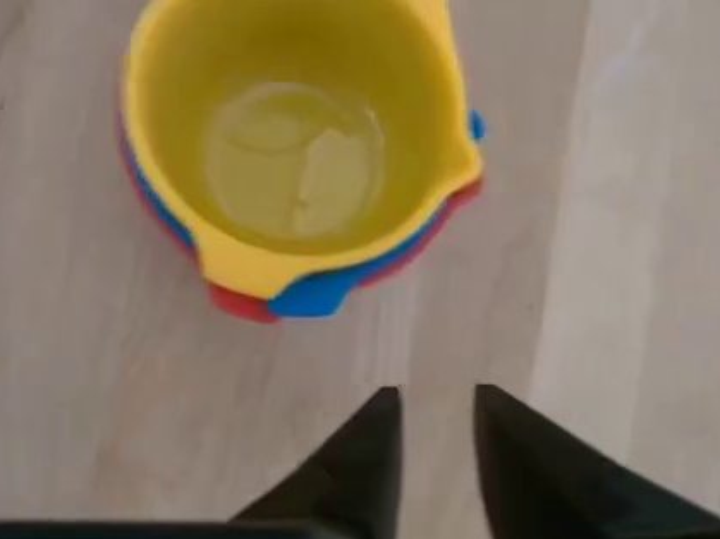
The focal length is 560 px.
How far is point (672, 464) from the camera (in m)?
0.219
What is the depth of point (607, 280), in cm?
21.4
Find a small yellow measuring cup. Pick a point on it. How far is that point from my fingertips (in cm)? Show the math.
Where the fingertips would meet: pixel (433, 407), depth ≈ 10.9 cm
Small yellow measuring cup: pixel (303, 146), depth ≈ 17.1 cm
Forward = object depth − fingertip depth = 17.1 − 10.9 = 6.2 cm
Right of the fingertips ≈ -3.4 cm
Down from the fingertips ≈ -7.0 cm
Distance = √(forward² + right² + down²) = √(6.2² + (-3.4)² + (-7.0)²) = 9.9 cm
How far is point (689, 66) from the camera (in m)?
0.228
